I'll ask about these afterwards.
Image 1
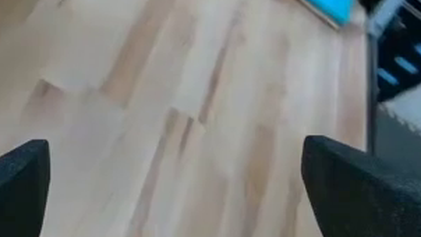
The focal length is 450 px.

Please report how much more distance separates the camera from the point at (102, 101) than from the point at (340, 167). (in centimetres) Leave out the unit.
34.4
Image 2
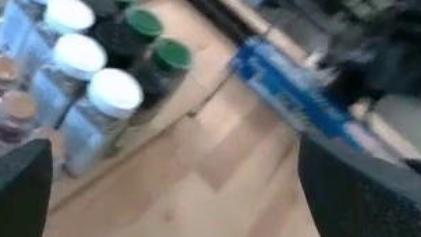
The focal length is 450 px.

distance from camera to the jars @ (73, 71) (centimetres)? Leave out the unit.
37.7
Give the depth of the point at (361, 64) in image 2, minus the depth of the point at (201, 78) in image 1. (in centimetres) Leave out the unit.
13.8
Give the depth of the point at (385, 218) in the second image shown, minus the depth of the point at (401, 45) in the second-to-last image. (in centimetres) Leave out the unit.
-84.5
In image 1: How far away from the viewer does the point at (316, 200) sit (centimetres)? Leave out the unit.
10.5
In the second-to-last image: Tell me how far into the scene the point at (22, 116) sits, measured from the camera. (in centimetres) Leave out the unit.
38.3
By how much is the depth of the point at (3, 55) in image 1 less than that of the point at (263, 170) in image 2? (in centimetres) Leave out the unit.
28.6
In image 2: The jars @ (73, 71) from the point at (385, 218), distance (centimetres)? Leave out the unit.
33.4
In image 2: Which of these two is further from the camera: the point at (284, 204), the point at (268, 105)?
point at (268, 105)
